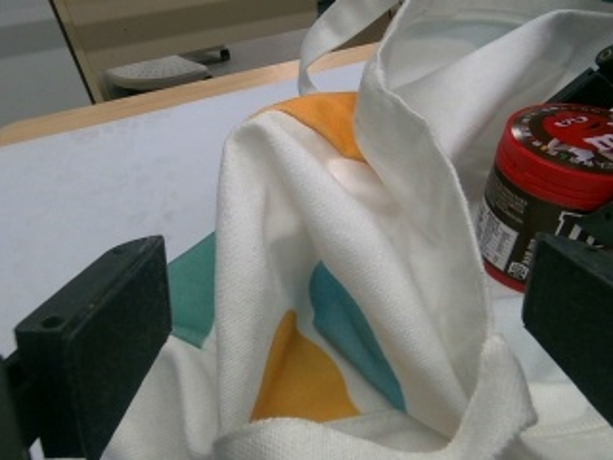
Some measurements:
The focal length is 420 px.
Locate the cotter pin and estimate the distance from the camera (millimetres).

Not in the image.

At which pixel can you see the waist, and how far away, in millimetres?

No waist visible.

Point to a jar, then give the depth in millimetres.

(567, 188), 164 mm

